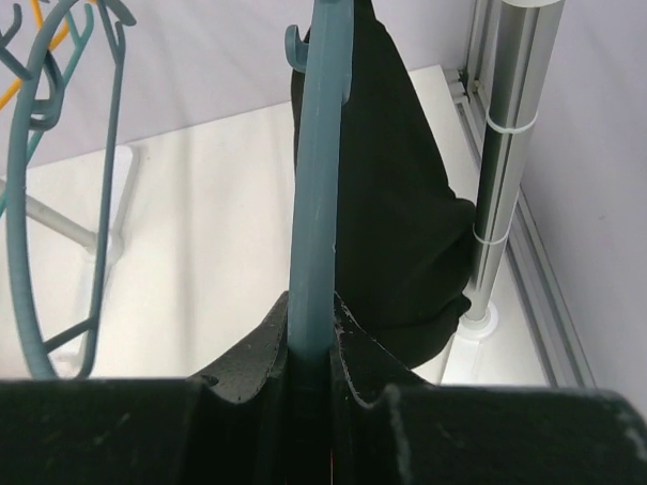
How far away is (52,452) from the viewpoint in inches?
1.22

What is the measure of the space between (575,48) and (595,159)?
0.350ft

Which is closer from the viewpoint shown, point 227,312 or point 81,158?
point 227,312

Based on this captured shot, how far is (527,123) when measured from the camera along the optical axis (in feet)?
0.614

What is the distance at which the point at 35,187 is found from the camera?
75.5cm

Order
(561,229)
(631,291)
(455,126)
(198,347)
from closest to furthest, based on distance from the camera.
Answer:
(631,291)
(561,229)
(198,347)
(455,126)

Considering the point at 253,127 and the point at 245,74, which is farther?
the point at 253,127

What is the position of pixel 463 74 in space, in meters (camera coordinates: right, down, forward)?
(0.230, -0.277, 0.686)

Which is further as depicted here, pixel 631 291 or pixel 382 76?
pixel 631 291

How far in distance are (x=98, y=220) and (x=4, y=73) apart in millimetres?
244

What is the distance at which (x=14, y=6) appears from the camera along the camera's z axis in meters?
0.483

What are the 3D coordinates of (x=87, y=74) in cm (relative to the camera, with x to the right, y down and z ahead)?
(-34.8, -24.8, 60.8)

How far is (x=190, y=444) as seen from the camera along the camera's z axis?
3.6cm

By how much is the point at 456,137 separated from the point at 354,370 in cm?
60.4

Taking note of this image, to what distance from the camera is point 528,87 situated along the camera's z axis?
17.0cm

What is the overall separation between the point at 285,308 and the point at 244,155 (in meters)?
0.600

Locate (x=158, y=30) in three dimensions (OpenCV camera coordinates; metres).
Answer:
(-0.224, -0.288, 0.562)

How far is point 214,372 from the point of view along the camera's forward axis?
7.8cm

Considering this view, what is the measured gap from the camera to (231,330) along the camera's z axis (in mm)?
574

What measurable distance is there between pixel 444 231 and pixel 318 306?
0.633ft

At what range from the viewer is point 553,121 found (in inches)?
18.40

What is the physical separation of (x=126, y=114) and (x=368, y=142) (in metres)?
0.597

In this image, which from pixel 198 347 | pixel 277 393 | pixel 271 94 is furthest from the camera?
pixel 271 94
